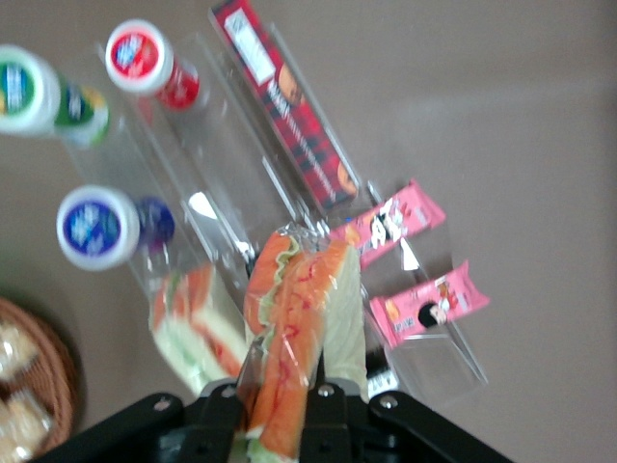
In this image, which is closer: the spot at x=523, y=394 or the sandwich at x=301, y=318?

the sandwich at x=301, y=318

How far is the spot at x=310, y=122 located from the sandwich at x=301, y=318? No need to be exact.

268 millimeters

Need depth of the spot at x=504, y=241 from the camera. No need to be exact.

468 millimeters

